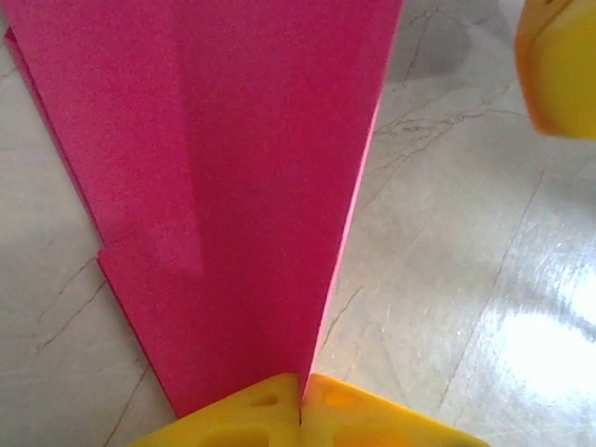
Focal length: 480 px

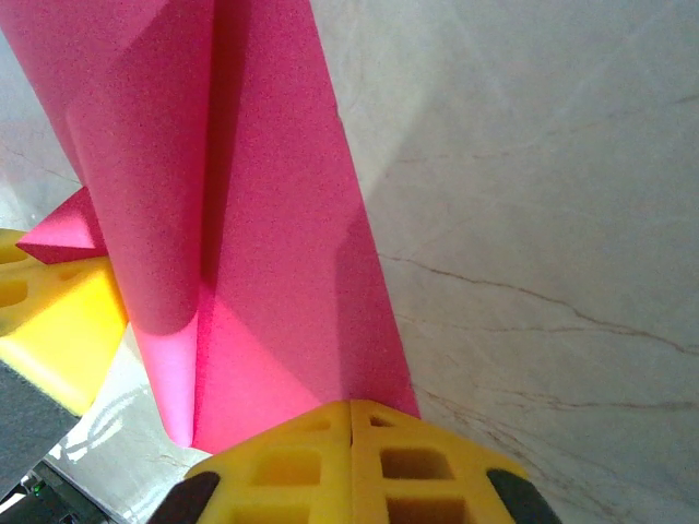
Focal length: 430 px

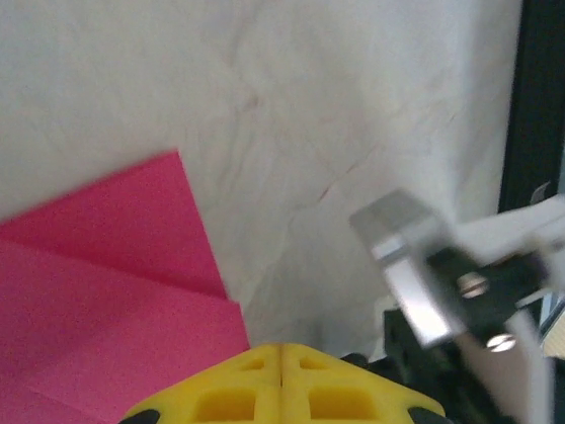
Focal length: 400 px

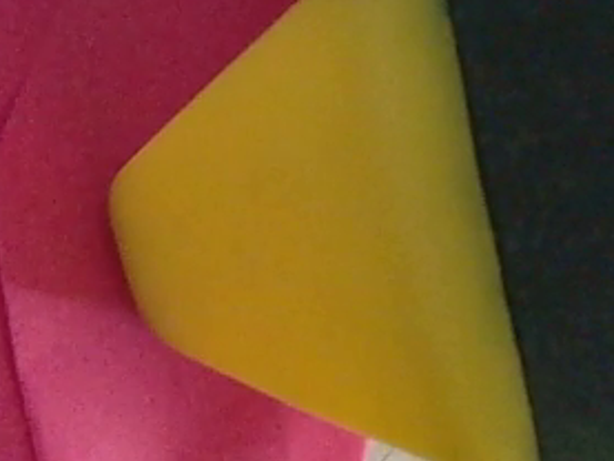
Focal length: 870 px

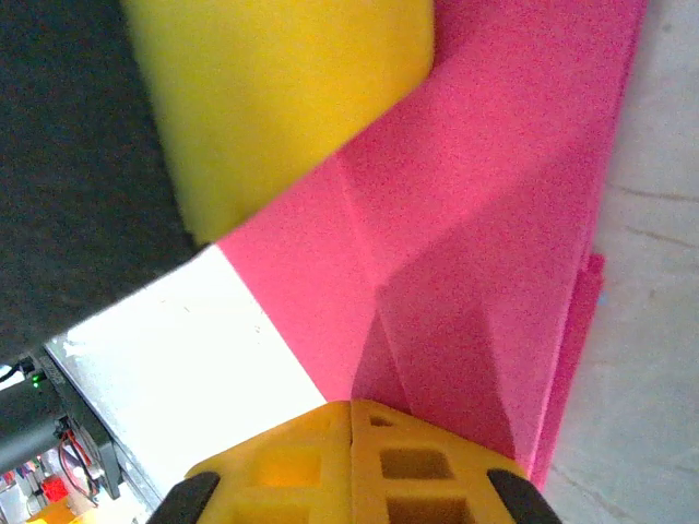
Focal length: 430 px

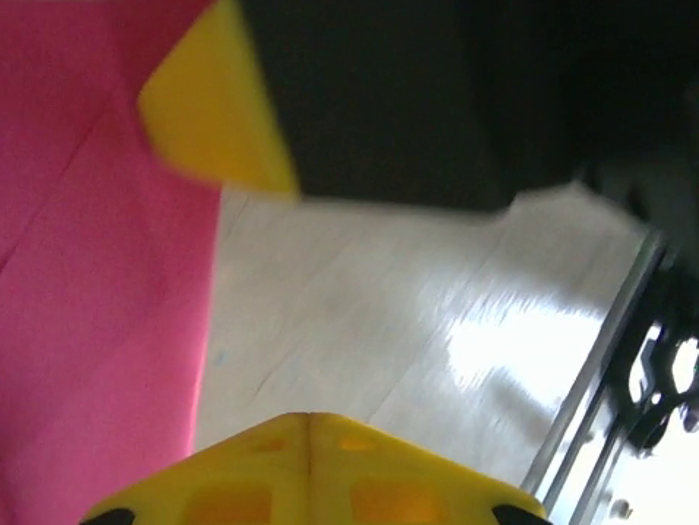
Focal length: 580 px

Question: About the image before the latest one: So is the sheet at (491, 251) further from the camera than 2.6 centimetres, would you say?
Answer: yes

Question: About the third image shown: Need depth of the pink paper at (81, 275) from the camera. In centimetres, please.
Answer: 10.4

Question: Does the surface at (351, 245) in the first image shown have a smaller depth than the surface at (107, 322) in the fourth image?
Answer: no

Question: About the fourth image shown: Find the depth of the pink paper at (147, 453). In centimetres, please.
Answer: 7.9

